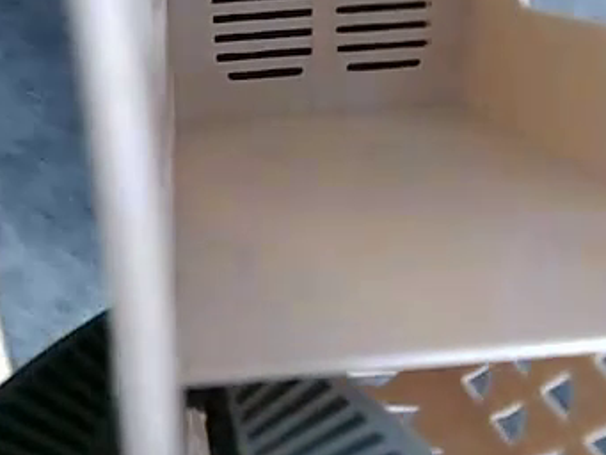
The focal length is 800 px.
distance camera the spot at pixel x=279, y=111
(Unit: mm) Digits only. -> 234
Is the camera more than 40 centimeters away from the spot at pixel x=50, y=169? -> no
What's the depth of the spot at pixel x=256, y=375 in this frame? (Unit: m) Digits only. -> 0.106
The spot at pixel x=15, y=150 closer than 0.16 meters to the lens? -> no
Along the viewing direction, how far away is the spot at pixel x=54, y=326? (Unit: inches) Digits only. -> 8.8
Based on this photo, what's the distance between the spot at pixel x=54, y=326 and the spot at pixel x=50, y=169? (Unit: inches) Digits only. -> 1.8
